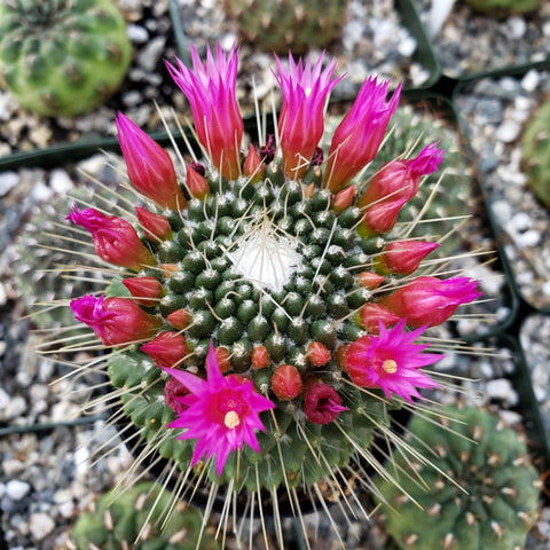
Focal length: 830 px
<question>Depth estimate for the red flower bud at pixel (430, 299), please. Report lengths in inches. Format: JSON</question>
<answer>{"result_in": 5.9}</answer>
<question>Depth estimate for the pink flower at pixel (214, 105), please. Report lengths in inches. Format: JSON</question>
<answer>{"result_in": 6.3}</answer>
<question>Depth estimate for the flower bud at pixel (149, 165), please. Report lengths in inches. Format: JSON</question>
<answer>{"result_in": 6.3}</answer>
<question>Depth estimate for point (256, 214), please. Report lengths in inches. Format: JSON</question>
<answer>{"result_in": 6.3}</answer>
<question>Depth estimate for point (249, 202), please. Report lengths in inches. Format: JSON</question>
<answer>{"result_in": 6.5}</answer>
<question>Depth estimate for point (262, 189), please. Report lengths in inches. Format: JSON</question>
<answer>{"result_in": 6.4}</answer>
